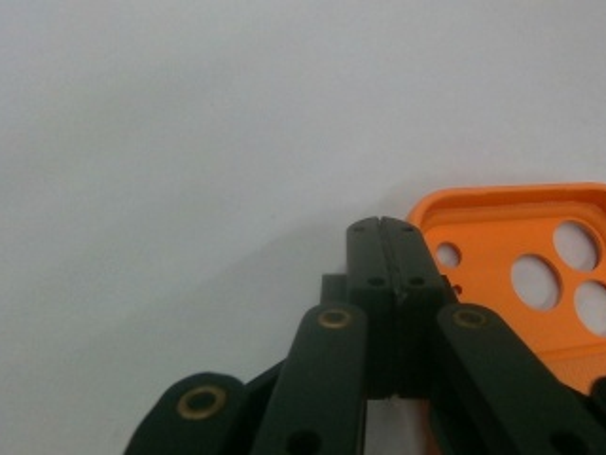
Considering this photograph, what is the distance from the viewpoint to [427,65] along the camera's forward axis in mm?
150

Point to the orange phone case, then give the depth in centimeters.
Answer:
[563, 275], 11.6 centimeters

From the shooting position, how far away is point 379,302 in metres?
0.07

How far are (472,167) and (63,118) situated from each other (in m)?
0.13

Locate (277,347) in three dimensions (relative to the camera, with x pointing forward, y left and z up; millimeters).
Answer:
(104, 6, -30)

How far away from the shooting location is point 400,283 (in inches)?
2.80

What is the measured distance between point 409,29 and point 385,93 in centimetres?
3.7

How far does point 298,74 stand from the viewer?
5.55 inches

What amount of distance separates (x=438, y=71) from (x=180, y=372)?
0.13 meters

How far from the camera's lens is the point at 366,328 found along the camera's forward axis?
0.06 m

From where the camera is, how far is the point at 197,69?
0.14 m

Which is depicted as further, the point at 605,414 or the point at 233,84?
the point at 233,84

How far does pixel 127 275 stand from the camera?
10.7cm

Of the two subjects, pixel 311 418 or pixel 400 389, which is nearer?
pixel 311 418

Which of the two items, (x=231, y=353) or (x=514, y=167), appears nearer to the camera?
(x=231, y=353)

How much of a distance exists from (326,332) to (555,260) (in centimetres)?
9.0

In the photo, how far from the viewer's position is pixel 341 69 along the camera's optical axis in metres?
0.14

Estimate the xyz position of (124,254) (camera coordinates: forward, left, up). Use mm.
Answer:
(109, 45, -7)
